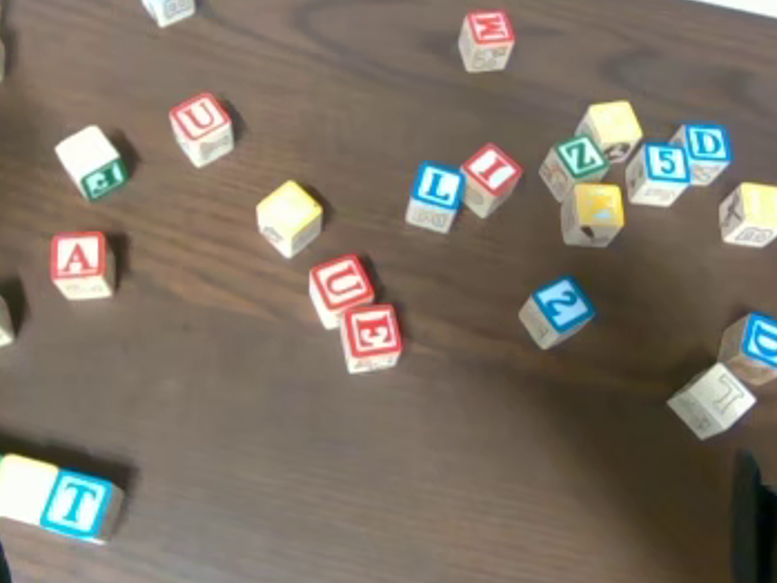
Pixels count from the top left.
Width-wise, the pale yellow-faced cube located at x=288, y=212 comes in at 3.9 cm.
In camera coordinates, the plain yellow-faced wooden cube located at x=21, y=486 has a depth of 37.4 cm.
The pale yellow-faced cube located at x=288, y=212 sits 44.7 cm from the camera.
The direct distance between the pale yellow-faced cube located at x=288, y=212 and the plain yellow-faced wooden cube located at x=21, y=486 works out to 21.4 cm.
